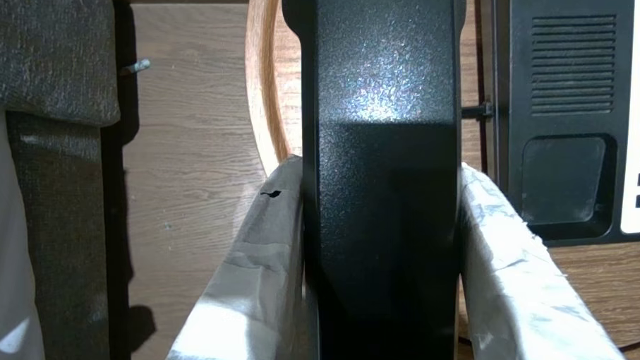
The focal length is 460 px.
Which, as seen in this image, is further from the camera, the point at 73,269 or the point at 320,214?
the point at 73,269

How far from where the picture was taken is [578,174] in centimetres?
25.3

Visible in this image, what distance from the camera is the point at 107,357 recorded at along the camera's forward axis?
73.8 centimetres

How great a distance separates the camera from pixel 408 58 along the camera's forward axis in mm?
87

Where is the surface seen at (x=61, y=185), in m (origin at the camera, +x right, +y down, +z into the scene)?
(-0.348, 0.008, 0.629)

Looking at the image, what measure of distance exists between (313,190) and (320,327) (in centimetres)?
2.7

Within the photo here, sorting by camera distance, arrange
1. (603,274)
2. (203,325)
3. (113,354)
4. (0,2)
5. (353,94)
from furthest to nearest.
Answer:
(113,354) → (0,2) → (603,274) → (353,94) → (203,325)

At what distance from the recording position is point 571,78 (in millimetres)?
242

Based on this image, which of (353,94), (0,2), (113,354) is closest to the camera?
(353,94)

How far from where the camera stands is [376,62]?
0.09 metres

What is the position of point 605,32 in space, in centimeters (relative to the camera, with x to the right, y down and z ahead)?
(15.2, -7.8, 23.9)

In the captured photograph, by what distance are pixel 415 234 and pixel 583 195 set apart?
214mm

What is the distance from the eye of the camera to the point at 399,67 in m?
0.09

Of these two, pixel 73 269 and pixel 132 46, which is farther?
pixel 132 46

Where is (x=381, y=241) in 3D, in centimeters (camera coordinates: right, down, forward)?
(1.2, 1.2, 8.8)

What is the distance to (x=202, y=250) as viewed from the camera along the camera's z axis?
2.874ft

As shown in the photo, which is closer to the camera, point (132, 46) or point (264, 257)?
point (264, 257)

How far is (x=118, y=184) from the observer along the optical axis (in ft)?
2.85

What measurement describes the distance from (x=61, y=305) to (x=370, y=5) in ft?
2.17

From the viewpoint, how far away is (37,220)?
1.872 feet

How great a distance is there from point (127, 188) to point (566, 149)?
796 mm

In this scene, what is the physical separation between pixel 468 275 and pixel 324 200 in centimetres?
3.1
